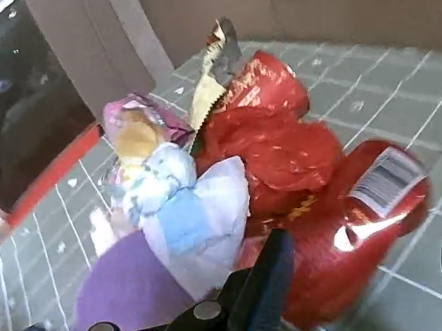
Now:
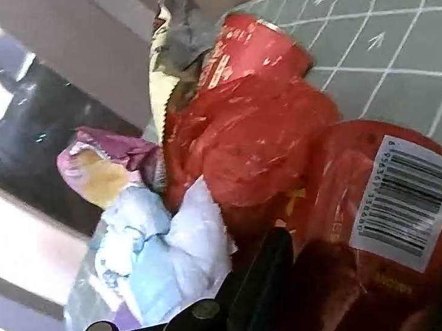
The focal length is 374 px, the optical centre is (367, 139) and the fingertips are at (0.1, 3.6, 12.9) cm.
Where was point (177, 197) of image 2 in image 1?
[203, 167]
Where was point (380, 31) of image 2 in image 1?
[361, 99]
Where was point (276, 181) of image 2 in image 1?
[306, 181]
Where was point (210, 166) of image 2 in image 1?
[253, 153]
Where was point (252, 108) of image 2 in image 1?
[292, 128]
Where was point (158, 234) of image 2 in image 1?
[188, 187]
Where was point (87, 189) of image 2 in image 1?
[119, 139]
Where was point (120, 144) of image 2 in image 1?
[168, 115]
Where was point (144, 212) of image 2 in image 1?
[184, 168]
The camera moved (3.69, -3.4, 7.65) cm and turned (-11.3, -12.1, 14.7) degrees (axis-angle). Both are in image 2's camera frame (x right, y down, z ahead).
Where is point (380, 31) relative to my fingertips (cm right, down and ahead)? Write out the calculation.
Match in image 1: (361, 99)
Lens distortion: small
Without the rotation = (361, 99) rotated by (11.3, 12.1, -14.7) degrees = (421, 14)
Disparity in x = 421 − 380 = 41 px
Pixels from centre = 421 − 367 = 54 px
Depth = (focal length × move right − pixels from centre × move ahead) ÷ disparity = (374 × 3.69 − 54 × 7.65) ÷ 41 = (1380.06 − 413.1) ÷ 41 = 966.96 ÷ 41 = 23.6 cm
Right of the camera ≈ 0.9 cm
Down from the camera ≈ -7.1 cm
From the fingertips = (right, down, depth) − fingertips = (0.9, -7.1, 23.6) − (0.1, 3.6, 12.9) = (0.8, -10.7, 10.7) cm
If I closed now, would that point be between the fingertips? no
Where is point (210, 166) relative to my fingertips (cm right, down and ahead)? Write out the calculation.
Match in image 1: (253, 153)
Lens distortion: significant, but it mostly cancels in the depth
Without the rotation = (253, 153) rotated by (11.3, 12.1, -14.7) degrees = (332, 98)
Disparity in x = 332 − 210 = 122 px
Pixels from centre = 332 − 367 = -35 px
Depth = (focal length × move right − pixels from centre × move ahead) ÷ disparity = (374 × 3.69 − (-35) × 7.65) ÷ 122 = (1380.06 − (-267.75)) ÷ 122 = 1647.81 ÷ 122 = 13.5 cm
Right of the camera ≈ -6.0 cm
Down from the camera ≈ 1.0 cm
From the fingertips = (right, down, depth) − fingertips = (-6.0, 1.0, 13.5) − (0.1, 3.6, 12.9) = (-6.1, -2.6, 0.6) cm
If I closed now, would that point be between the fingertips? no
